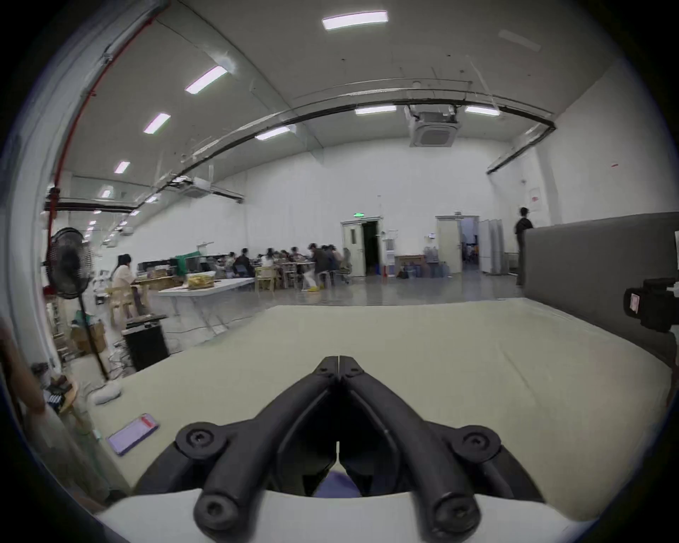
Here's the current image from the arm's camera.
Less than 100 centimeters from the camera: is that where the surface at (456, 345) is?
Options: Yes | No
Yes
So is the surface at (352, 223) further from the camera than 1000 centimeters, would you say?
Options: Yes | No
No
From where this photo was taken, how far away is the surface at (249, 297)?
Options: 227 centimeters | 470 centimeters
470 centimeters
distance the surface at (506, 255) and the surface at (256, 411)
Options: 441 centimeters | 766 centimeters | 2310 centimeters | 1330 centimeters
766 centimeters
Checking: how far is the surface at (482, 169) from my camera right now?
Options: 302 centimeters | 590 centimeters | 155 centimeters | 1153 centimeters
590 centimeters
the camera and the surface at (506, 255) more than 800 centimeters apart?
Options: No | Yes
No
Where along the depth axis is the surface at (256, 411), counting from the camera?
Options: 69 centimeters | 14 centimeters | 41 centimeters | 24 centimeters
41 centimeters
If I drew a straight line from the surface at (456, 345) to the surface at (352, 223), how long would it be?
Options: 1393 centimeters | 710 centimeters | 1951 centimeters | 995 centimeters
710 centimeters
